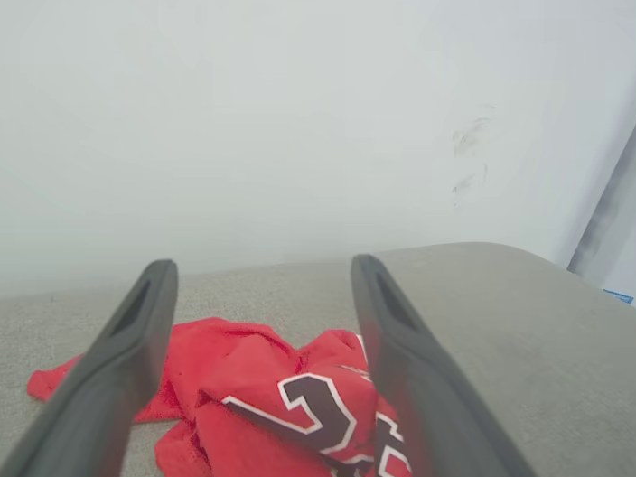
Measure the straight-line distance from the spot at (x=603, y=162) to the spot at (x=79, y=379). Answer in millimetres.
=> ~1246 mm
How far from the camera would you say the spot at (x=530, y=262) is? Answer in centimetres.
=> About 63 cm from the camera.
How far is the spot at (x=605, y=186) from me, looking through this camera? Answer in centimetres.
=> Close to 114 cm.
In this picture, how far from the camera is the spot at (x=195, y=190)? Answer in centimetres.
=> It's roughly 59 cm from the lens.
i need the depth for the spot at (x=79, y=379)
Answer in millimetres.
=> Close to 67 mm.
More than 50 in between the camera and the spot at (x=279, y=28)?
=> no
